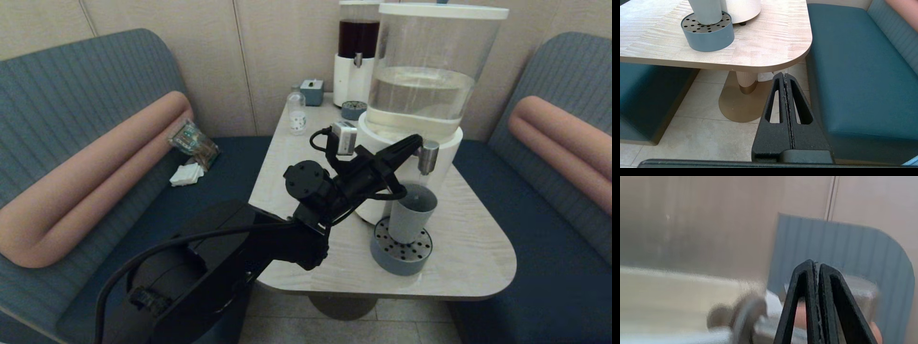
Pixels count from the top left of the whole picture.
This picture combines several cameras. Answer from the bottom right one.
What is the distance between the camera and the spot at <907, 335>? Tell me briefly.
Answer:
Estimated at 96.1 cm.
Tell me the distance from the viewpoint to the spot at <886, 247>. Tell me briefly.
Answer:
About 96.1 cm from the camera.
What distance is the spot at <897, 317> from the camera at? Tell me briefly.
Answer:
Close to 96.2 cm.
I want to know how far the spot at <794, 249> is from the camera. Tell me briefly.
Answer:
The camera is 106.1 cm from the spot at <794, 249>.
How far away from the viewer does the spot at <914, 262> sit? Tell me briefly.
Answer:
Roughly 94.5 cm.
